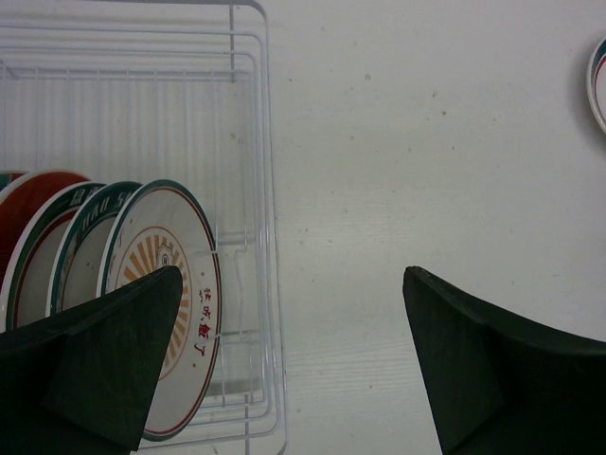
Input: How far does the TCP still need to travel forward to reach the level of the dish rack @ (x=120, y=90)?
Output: 0.303m
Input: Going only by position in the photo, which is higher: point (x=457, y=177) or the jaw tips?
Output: point (x=457, y=177)
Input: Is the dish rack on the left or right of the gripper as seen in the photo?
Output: left
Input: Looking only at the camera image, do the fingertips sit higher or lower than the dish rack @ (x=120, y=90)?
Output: lower
